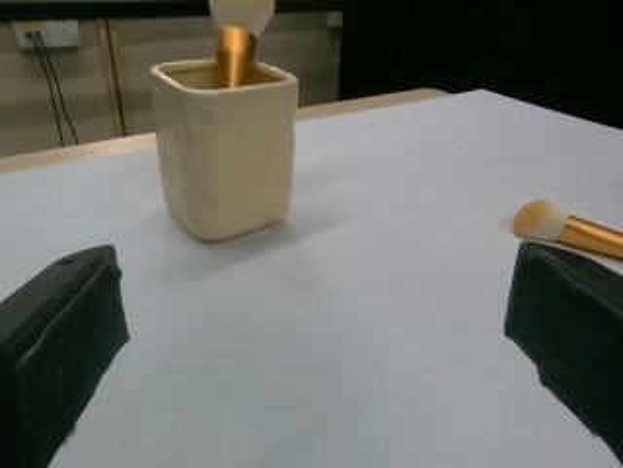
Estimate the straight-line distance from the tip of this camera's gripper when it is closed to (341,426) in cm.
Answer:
11.3

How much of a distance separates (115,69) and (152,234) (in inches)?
50.98

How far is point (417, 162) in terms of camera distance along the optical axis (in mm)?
450

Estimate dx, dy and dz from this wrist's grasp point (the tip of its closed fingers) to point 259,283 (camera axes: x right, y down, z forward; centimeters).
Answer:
(-3.2, 2.4, 15.4)

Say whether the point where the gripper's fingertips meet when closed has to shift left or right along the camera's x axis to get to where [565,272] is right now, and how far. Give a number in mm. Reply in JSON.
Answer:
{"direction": "right", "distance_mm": 44}

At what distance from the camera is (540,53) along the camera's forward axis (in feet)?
3.734

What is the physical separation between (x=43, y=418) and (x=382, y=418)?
167 mm

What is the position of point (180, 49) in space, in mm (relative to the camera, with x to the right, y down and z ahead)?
(-468, -654, 1459)

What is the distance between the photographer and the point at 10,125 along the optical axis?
47.46 inches

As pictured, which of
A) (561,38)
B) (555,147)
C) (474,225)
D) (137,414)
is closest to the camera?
(137,414)

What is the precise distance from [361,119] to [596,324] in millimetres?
511

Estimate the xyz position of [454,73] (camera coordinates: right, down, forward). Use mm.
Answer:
(445, -505, 1369)

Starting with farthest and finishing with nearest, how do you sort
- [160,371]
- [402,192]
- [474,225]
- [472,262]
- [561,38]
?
1. [561,38]
2. [402,192]
3. [474,225]
4. [472,262]
5. [160,371]

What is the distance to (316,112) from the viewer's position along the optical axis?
630mm

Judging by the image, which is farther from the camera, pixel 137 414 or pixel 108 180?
pixel 108 180

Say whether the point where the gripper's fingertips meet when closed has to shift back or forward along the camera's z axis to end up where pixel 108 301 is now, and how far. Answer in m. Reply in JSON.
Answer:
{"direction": "back", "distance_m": 0.035}

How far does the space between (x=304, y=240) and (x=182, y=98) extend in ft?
0.430

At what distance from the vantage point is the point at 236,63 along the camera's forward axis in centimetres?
29.3

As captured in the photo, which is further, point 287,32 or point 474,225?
point 287,32

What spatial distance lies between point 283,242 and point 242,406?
0.136 metres

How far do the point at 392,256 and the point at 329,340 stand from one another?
9.6cm

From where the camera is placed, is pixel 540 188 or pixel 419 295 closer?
pixel 419 295

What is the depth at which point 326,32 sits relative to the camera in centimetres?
183.3

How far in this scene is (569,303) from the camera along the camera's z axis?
0.075 metres

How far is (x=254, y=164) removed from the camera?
0.277 meters

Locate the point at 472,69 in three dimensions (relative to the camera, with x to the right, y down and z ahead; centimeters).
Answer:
(47.8, -49.5, 131.3)

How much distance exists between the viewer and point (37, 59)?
1174 mm
